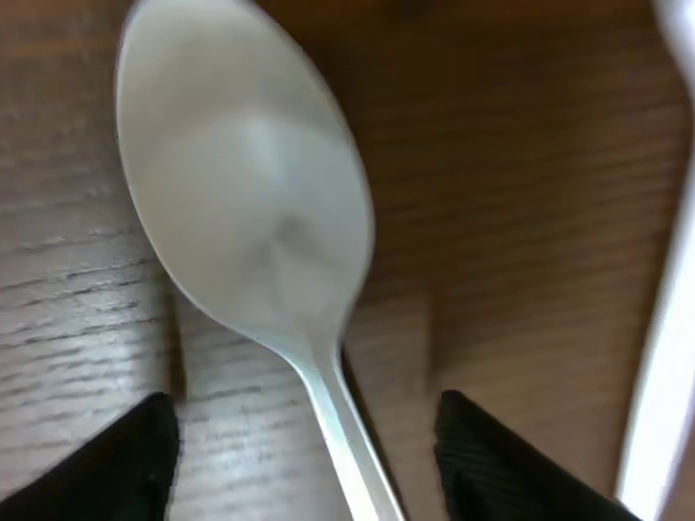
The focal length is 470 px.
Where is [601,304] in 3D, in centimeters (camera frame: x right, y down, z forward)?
(5.5, 1.0, 10.8)

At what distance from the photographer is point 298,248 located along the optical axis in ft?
0.285

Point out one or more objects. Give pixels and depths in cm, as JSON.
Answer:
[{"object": "loose spoon", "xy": [245, 188], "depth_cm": 8.2}]

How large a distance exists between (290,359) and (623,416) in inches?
3.25

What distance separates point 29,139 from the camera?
7.7cm

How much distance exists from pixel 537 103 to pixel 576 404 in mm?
70

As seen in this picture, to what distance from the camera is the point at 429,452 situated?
0.113 meters

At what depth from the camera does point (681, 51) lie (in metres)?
0.093

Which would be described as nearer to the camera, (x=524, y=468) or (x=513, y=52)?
(x=524, y=468)

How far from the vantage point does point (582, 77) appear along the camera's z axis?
92 mm

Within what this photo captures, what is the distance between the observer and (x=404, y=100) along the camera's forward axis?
87 millimetres

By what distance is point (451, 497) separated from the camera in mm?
90

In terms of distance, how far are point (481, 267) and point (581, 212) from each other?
0.023 meters

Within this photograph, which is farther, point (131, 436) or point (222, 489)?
point (222, 489)

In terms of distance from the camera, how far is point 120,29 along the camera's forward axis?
0.245ft

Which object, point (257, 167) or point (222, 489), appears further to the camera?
point (222, 489)

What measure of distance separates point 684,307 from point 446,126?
70 millimetres

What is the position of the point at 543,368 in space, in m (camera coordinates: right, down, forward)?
(0.044, 0.024, 0.111)
